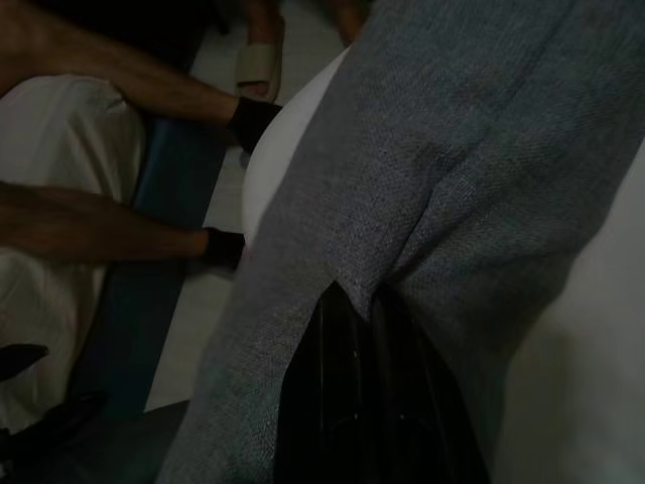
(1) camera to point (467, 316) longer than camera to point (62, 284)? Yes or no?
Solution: no
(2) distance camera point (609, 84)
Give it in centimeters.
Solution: 11.0 centimeters
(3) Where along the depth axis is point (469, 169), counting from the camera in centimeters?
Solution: 10.1 centimeters
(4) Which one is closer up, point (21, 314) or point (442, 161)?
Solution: point (442, 161)
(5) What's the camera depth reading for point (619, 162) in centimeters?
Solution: 12.1 centimeters
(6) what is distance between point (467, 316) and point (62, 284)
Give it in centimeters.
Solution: 62.8 centimeters
